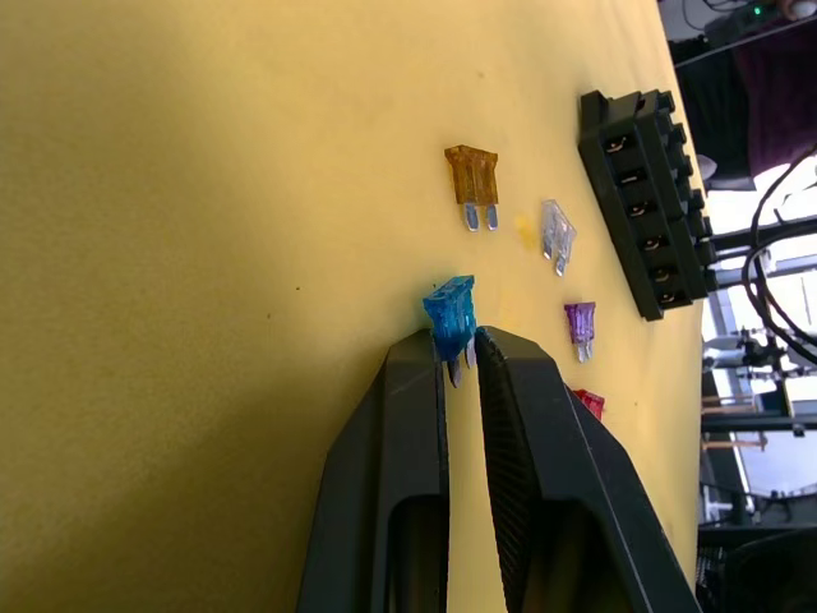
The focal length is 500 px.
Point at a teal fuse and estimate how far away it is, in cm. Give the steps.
Pixel: (449, 316)
Edge pixels: (448, 282), (453, 386)
Span in the image = sqrt((453 - 448)**2 + (386 - 282)**2) = 104 px
Physical span ~ 2.1 cm
Depth = focal length * physical span / span in the image = 500 * 2.1 / 104 = 10.1 cm
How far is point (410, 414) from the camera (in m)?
0.07
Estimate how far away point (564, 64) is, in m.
0.20
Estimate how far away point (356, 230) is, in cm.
8.7
